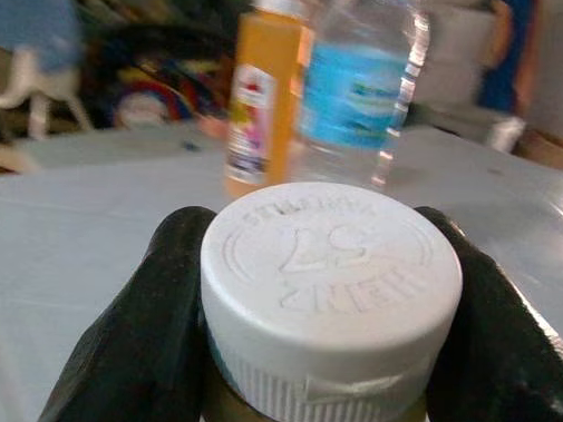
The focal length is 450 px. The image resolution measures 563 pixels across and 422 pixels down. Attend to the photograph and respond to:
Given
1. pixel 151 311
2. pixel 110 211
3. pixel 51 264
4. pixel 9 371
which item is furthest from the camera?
pixel 110 211

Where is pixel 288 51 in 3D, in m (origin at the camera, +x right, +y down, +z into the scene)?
(0.004, -0.116, 0.327)

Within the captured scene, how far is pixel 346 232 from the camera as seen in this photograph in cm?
6.9

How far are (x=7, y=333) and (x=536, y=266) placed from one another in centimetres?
40.7

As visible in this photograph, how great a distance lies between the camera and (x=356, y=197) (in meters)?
0.078

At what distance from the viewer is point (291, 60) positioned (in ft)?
1.088

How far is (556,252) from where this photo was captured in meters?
0.435

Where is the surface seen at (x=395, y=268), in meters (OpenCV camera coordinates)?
(0.016, 0.008, 0.063)

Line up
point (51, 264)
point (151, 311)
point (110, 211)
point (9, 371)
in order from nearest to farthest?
point (151, 311)
point (9, 371)
point (51, 264)
point (110, 211)

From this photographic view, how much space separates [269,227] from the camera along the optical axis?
70mm

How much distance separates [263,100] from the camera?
1.104ft

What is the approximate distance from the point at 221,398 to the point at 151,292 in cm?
1.9

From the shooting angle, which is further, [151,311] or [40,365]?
[40,365]

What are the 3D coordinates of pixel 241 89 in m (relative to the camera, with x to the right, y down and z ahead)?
(-0.030, -0.090, 0.334)

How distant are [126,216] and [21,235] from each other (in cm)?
7.6

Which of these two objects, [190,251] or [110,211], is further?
[110,211]

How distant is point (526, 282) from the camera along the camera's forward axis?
373 mm

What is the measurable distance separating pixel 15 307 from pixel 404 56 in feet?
0.826

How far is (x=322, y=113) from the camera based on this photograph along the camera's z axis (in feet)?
0.806

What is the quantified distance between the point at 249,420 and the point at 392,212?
0.128 ft

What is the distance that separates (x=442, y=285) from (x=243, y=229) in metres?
0.030

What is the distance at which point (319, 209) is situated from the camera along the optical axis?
73 millimetres

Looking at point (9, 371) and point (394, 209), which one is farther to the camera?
point (9, 371)
